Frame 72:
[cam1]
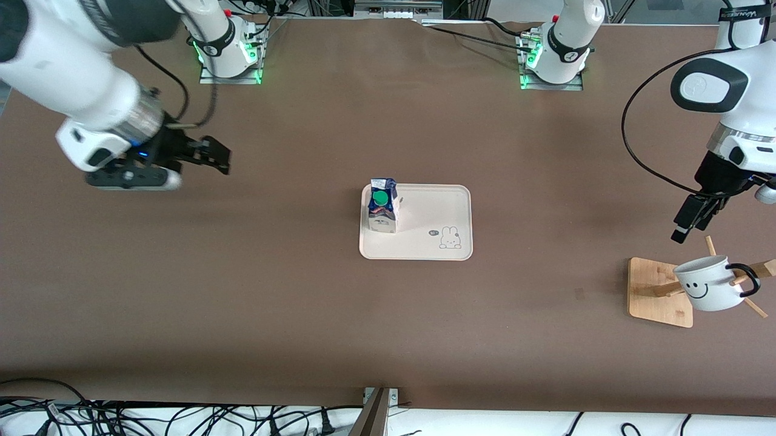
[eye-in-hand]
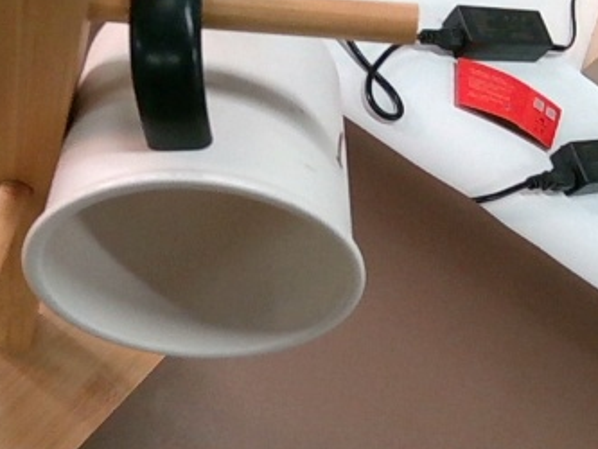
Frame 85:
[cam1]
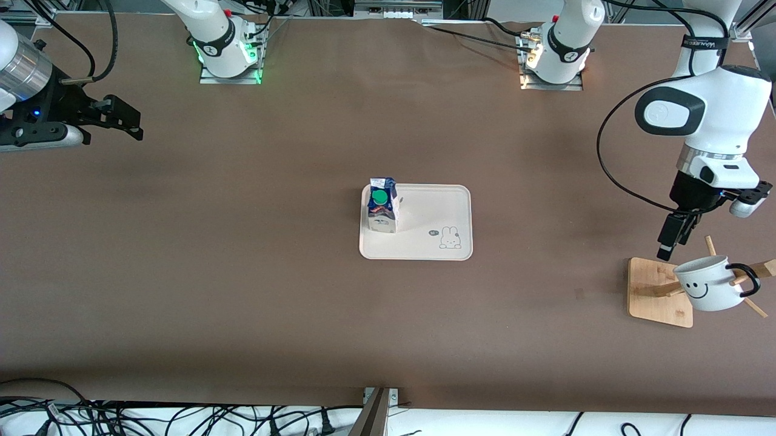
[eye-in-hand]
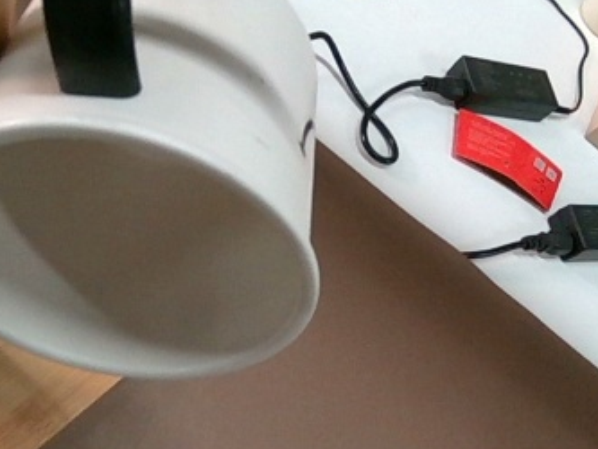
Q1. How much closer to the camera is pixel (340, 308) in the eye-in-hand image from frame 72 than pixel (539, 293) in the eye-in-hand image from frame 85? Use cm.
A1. 37.6 centimeters

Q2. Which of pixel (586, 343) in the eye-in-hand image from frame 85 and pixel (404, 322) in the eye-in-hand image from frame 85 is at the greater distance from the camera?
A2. pixel (586, 343) in the eye-in-hand image from frame 85

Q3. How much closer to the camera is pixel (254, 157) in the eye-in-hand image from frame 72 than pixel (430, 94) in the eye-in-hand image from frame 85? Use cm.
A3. 47.1 centimeters

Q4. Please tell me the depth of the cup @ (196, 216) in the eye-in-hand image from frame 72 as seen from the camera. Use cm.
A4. 23.5 centimeters

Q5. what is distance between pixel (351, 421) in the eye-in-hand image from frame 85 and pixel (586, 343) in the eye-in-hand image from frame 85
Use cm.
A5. 24.9 centimeters

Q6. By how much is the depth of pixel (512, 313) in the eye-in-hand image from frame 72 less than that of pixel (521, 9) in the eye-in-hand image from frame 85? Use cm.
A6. 21.7 centimeters

